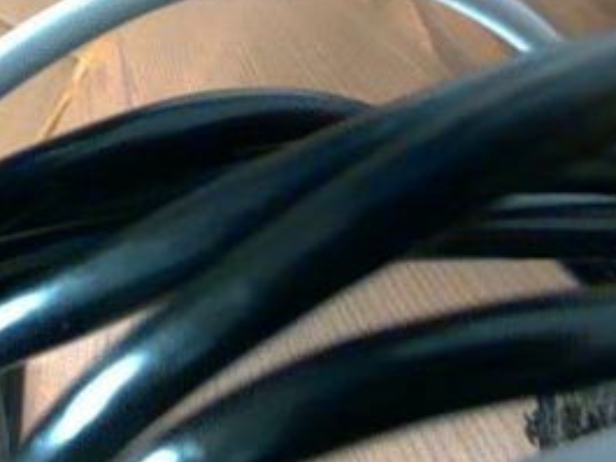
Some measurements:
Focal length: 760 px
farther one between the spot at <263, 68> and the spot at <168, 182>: spot at <263, 68>
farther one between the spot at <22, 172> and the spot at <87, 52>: spot at <87, 52>
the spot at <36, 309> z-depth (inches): 2.4
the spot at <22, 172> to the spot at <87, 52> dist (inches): 33.6
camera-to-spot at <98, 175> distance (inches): 2.6
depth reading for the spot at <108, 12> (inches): 2.7
